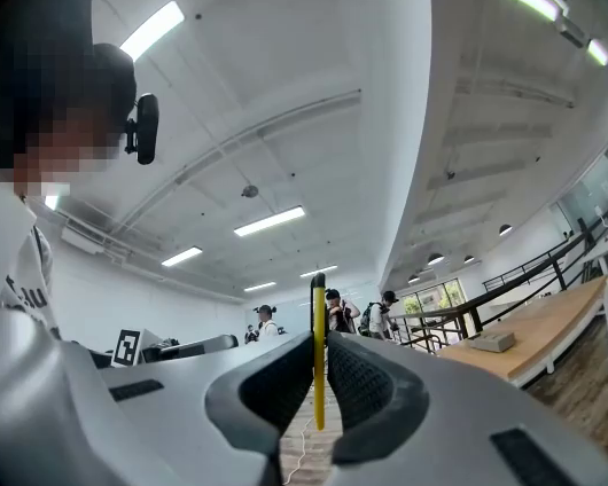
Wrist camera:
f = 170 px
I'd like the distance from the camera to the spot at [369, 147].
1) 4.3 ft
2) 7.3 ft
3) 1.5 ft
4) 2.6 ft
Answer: 2
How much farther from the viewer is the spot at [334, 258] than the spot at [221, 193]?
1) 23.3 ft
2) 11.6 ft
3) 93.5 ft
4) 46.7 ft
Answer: 2
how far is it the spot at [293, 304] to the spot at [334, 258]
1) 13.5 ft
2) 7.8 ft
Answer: 2
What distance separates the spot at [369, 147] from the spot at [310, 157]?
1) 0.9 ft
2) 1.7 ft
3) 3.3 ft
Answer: 3
